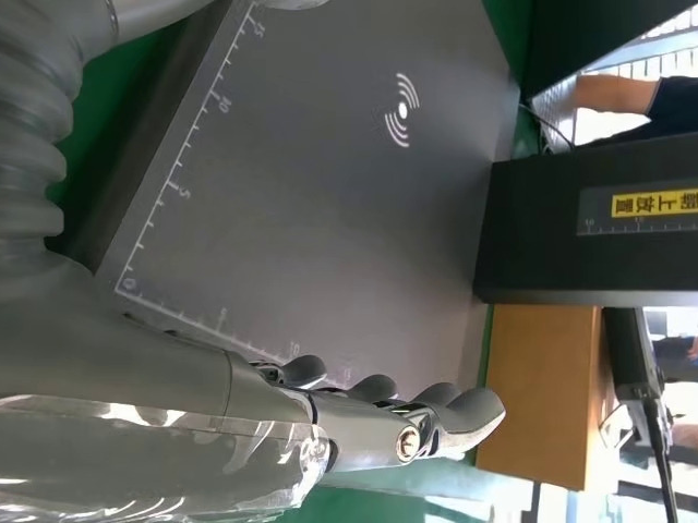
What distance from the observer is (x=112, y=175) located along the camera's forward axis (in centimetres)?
17.7

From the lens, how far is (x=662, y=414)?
43.7 cm

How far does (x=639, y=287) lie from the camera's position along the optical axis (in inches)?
12.81

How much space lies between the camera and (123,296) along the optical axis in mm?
174

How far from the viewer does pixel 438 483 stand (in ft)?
1.30

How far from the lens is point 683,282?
0.31 metres

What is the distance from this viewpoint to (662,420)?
44.4cm

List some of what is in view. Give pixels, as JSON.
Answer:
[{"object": "plate", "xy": [332, 186]}]
